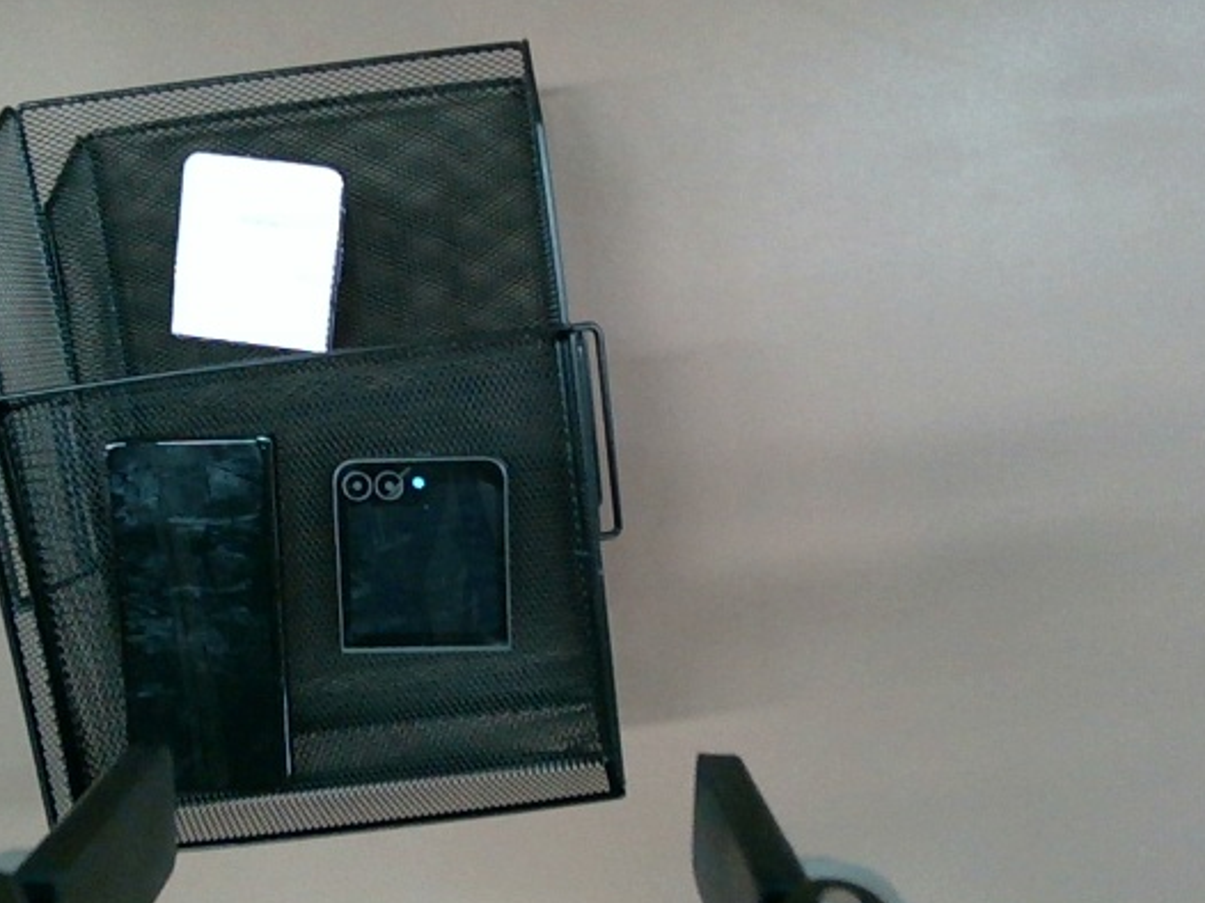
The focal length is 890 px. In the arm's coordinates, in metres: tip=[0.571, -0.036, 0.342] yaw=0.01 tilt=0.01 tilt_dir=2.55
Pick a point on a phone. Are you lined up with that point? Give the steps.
Phone: pixel (420, 519)
Going straight down, the gripper lands at: (475, 545)
Gap right in the picture ≈ -0.023 m
Gap up in the picture ≈ 0.010 m
Picture right, in the arm's axes = (cos(yaw), sin(yaw)) = (cos(0.01), sin(0.01)) = (1.000, 0.010)
Picture up, in the arm's axes = (-sin(yaw), cos(yaw)) = (-0.010, 1.000)
Move = gap right × picture right + gap up × picture up = -0.023 × (1.000, 0.010) + 0.010 × (-0.010, 1.000) = (-0.023, 0.010) m
New position = tip + move = (0.571, -0.036) + (-0.023, 0.010) = (0.548, -0.026) m
Distance to move = √((-0.023)² + 0.010²) = 0.025 m
Lined up (within 0.02 m)? 0.025 ≥ 0.02, so no
